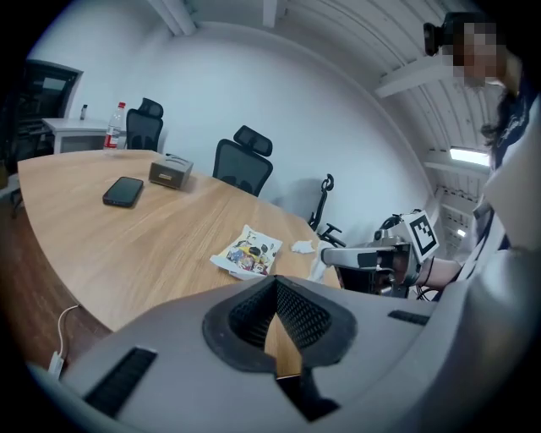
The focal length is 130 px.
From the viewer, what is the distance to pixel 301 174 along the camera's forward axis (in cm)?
157.3

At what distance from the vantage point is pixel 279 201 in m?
1.67

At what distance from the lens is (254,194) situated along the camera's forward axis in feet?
3.82

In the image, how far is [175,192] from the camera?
36.0cm

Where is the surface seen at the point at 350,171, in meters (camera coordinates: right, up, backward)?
(1.103, 0.618, -1.603)

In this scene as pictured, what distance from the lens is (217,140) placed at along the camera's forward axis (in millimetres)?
1324

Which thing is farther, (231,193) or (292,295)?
(231,193)

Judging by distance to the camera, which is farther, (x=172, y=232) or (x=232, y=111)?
(x=232, y=111)

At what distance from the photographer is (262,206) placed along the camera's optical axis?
0.69 m

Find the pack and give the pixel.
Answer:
(248, 251)

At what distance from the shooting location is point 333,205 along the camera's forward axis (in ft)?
5.81

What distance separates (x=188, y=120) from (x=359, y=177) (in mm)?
2443

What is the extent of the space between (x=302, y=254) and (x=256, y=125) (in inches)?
59.11

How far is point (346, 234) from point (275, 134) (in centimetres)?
188.6

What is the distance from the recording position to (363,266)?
0.14m

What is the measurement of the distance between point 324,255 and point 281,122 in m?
1.62

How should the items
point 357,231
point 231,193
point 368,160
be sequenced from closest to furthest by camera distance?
point 231,193
point 368,160
point 357,231

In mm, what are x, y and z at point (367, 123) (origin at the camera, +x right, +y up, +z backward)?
(1348, 1309, -1337)
